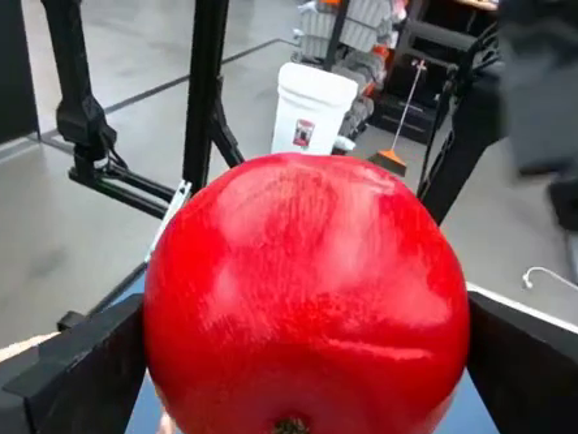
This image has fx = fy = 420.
**Question:** whats the distance gripper tips -> the red apple at [306, 327]
Answer in cm.
**Answer:** The separation between the fingertips and the red apple at [306, 327] measures 3.5 centimeters.

